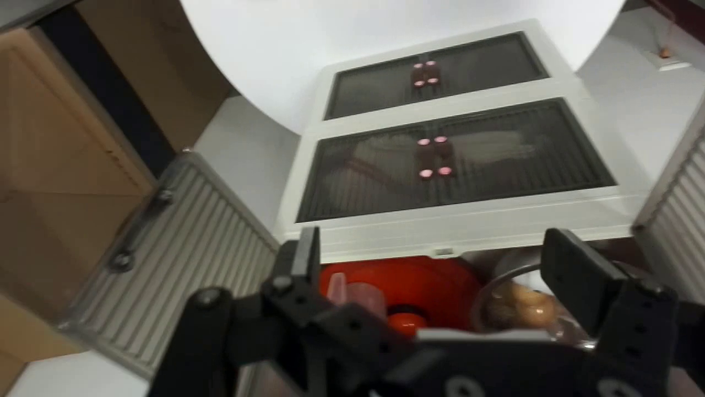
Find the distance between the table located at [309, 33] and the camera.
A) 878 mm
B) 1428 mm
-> A
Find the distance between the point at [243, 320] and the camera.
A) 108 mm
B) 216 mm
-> A
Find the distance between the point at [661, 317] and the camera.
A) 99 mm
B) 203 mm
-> A
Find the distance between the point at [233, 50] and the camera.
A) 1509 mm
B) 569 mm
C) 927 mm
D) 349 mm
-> C
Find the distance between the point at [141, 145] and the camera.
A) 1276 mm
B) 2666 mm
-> A
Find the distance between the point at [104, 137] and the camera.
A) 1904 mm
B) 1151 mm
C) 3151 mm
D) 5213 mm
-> B
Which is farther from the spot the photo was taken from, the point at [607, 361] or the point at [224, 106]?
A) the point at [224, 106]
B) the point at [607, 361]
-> A
